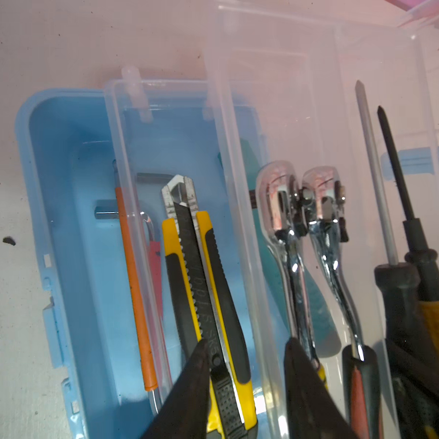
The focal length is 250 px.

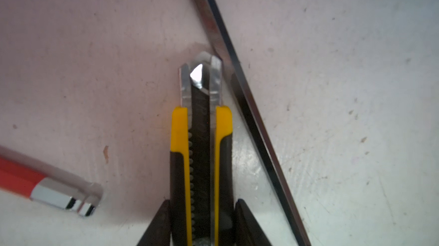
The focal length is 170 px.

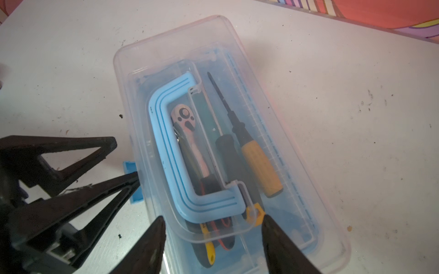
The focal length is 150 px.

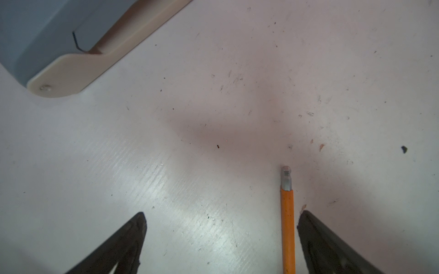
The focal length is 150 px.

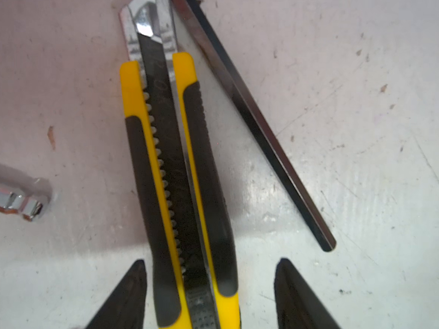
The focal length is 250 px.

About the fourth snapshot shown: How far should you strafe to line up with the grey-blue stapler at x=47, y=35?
left by 9.7 centimetres
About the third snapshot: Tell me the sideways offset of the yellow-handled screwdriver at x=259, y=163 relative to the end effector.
right by 5.1 centimetres
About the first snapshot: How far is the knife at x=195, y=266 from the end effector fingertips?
4.8 centimetres
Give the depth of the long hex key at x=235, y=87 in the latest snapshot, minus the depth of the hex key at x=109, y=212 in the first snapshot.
-11.4 centimetres
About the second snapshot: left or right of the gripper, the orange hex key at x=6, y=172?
left
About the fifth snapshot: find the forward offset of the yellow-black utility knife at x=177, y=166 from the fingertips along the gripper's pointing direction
2.5 centimetres
